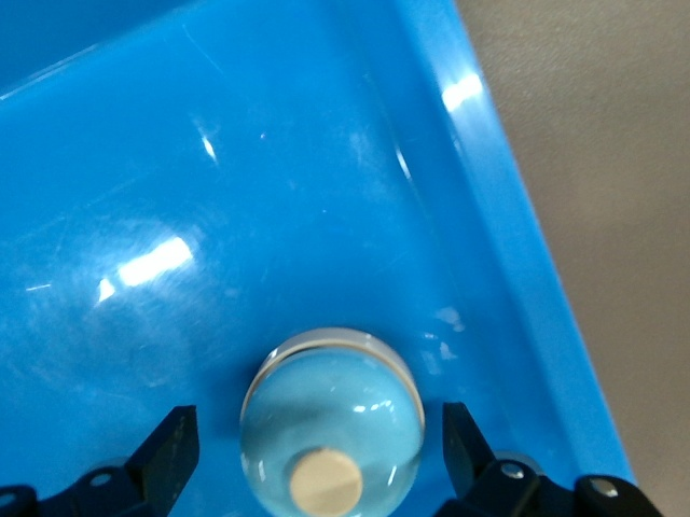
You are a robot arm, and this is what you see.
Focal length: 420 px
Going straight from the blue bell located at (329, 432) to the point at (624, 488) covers 0.074 meters.
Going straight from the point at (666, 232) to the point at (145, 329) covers 0.194 meters.
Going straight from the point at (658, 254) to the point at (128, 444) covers 0.211 meters.
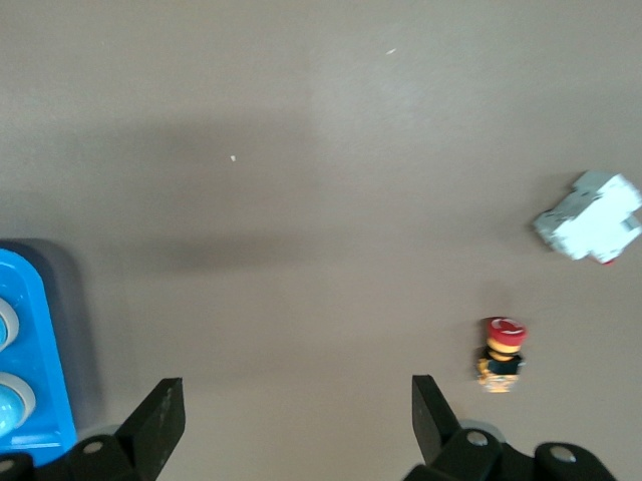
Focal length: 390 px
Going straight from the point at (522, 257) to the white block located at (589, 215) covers 0.073 meters.
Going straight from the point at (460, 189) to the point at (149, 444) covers 0.340 meters.
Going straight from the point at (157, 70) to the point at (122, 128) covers 0.059 meters.
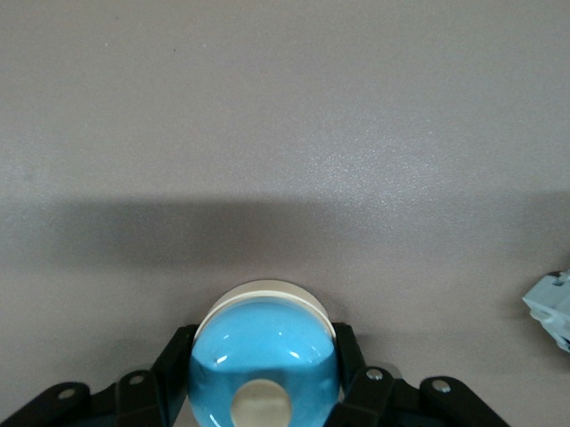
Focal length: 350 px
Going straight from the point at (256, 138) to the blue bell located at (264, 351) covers 0.086 meters.
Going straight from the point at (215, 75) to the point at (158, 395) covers 0.123 meters.
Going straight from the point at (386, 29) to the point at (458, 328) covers 0.135 meters.
